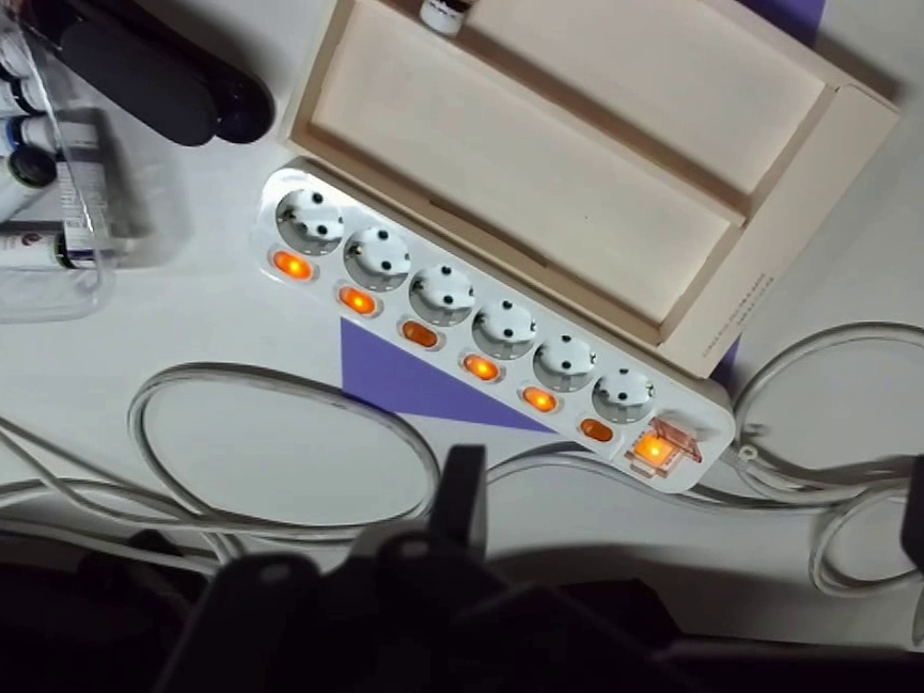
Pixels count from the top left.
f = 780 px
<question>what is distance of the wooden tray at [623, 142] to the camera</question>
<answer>433 millimeters</answer>
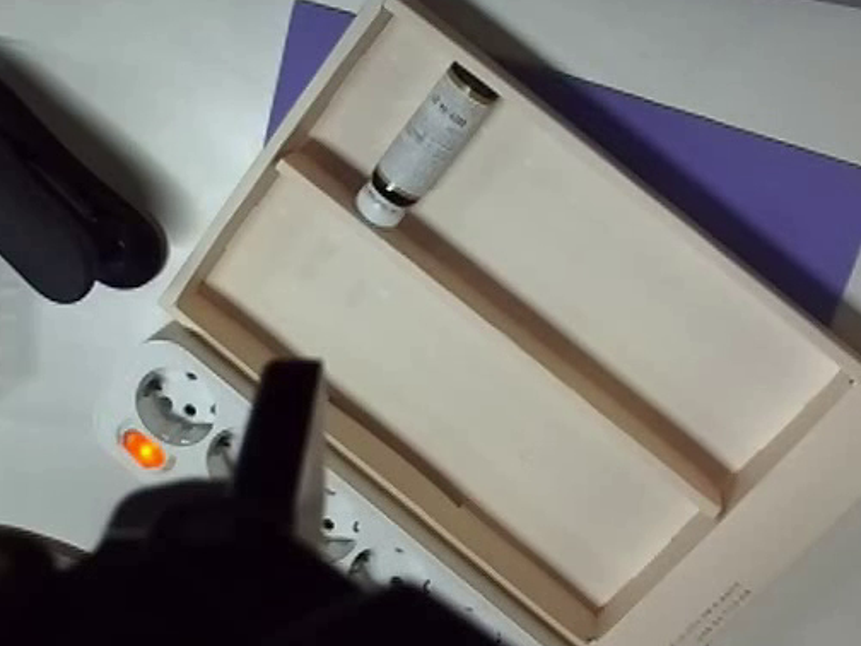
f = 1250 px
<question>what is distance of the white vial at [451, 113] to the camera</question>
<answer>511 millimeters</answer>
